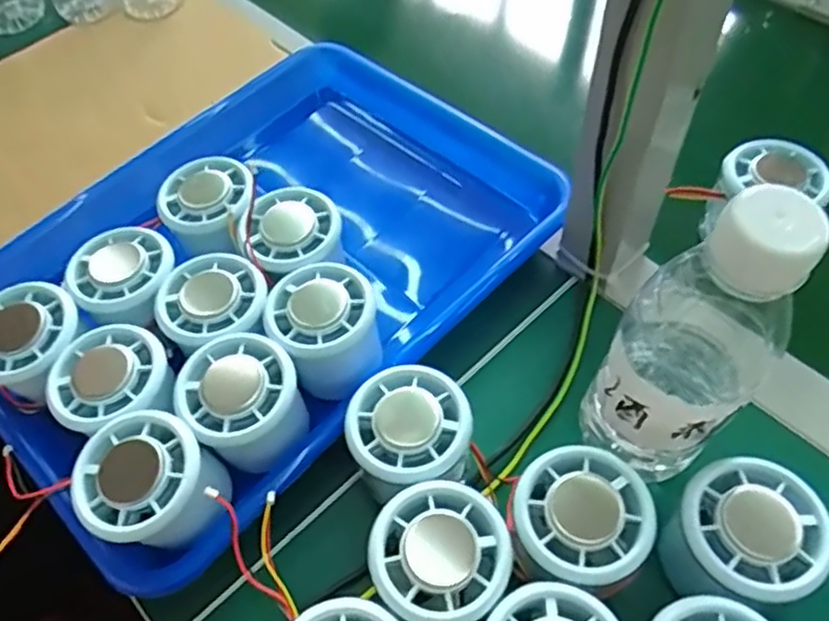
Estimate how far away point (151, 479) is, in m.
0.294
